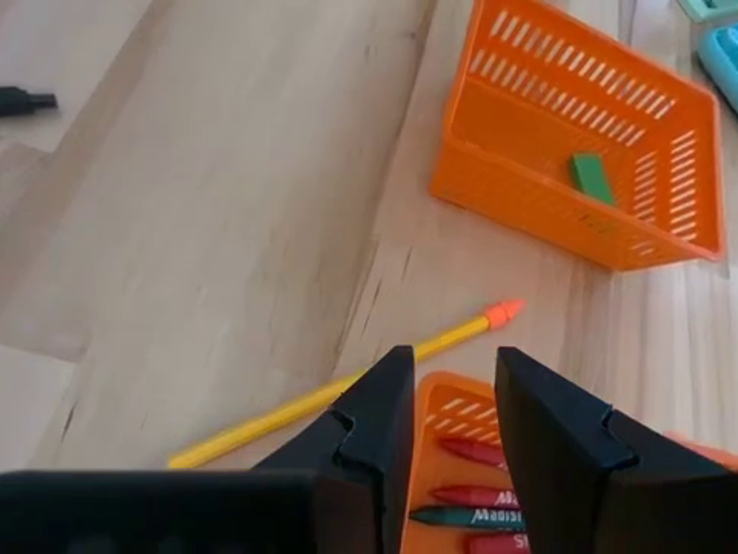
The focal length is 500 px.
does the camera sit more than 0.1m from pixel (279, 168)
(yes/no)
yes
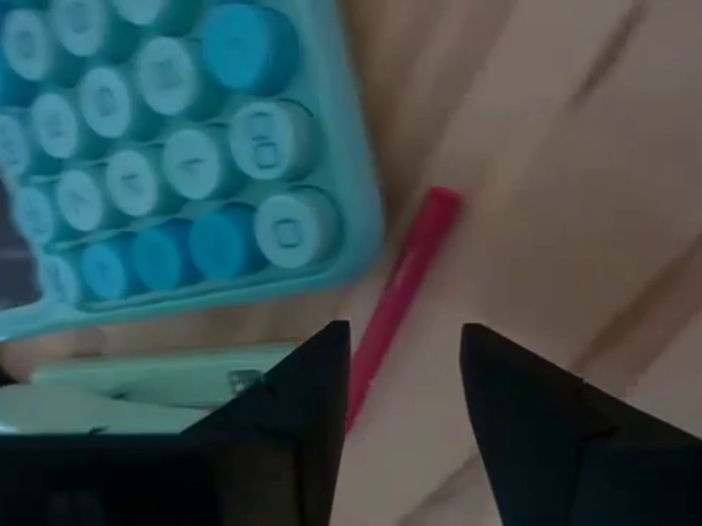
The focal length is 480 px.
does the camera sit more than 0.04m from pixel (467, 390)
(yes/no)
yes
